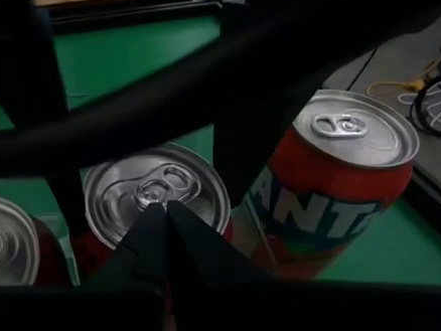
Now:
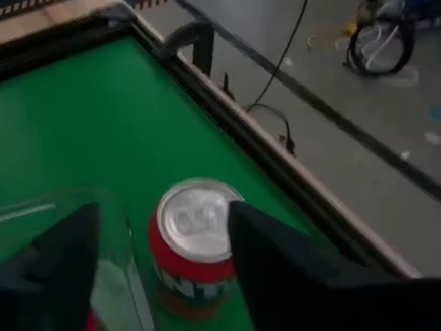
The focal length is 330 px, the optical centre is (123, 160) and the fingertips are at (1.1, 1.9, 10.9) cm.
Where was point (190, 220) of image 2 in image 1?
[333, 126]
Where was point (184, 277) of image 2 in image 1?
[319, 194]
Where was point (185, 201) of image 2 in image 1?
[329, 110]
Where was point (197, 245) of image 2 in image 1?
[348, 150]
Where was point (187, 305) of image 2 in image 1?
[292, 254]
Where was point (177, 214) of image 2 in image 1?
[316, 118]
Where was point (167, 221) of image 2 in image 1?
[303, 123]
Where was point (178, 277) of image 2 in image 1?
[308, 195]
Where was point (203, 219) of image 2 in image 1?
[352, 127]
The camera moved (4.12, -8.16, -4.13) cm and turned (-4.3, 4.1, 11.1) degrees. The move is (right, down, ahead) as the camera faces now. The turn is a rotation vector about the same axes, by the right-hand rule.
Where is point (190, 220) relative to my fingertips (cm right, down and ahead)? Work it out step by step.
In image 1: (333, 126)
Lens distortion: small
With the camera's turn undone = (333, 126) rotated by (4.3, -4.1, -11.1) degrees = (292, 66)
Shift in y = 66 - 220 = -154 px
Pixels from centre = 66 - 160 = -94 px
Depth = (focal length * move down - pixels from centre * move ahead) / shift = (330 * (-8.16) - (-94) * (-4.13)) / (-154) = (-2692.8 - 388.22) / (-154) = -3081.02 / (-154) = 20.0 cm
Right of the camera = (x - centre x) * depth / focal length = (190 - 123) * 20.0 / 330 = 4.1 cm
Down from the camera = (y - centre y) * depth / focal length = (220 - 160) * 20.0 / 330 = 3.6 cm
Offset = (right, down, depth) - fingertips = (4.1, 3.6, 20.0) - (1.1, 1.9, 10.9) = (3.0, 1.7, 9.1) cm
Between the fingers? no
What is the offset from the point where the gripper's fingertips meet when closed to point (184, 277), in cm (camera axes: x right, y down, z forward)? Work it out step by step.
In image 1: (319, 194)
Lens distortion: small
With the camera's turn undone = (319, 194) rotated by (4.3, -4.1, -11.1) degrees = (289, 134)
Shift in y = 134 - 277 = -143 px
Pixels from centre = 134 - 160 = -26 px
Depth = (focal length * move down - pixels from centre * move ahead) / shift = (330 * (-8.16) - (-26) * (-4.13)) / (-143) = (-2692.8 - 107.38) / (-143) = -2800.18 / (-143) = 19.6 cm
Right of the camera = (x - centre x) * depth / focal length = (184 - 123) * 19.6 / 330 = 3.6 cm
Down from the camera = (y - centre y) * depth / focal length = (277 - 160) * 19.6 / 330 = 6.9 cm
Offset = (right, down, depth) - fingertips = (3.6, 6.9, 19.6) - (1.1, 1.9, 10.9) = (2.5, 5.0, 8.7) cm
Between the fingers? no
